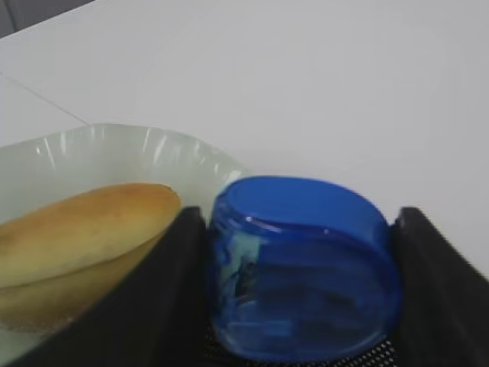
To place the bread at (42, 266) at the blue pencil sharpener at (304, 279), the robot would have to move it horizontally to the right in the image.
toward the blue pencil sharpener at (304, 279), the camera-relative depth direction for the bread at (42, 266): closer
